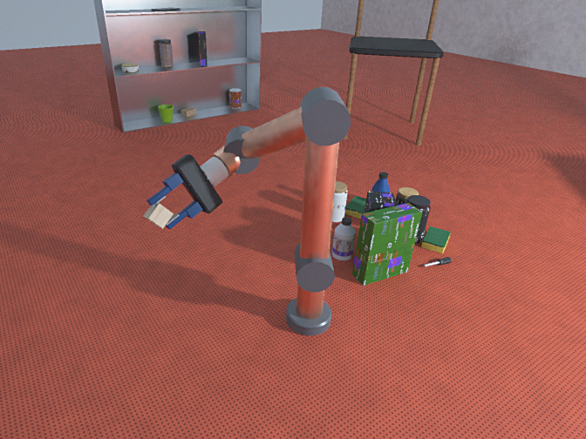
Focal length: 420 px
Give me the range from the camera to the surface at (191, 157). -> It's 3.0 feet away.
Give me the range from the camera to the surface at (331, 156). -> It's 2.8 feet away.
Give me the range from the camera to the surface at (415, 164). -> It's 6.7 feet away.
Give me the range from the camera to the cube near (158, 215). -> It's 3.0 feet away.
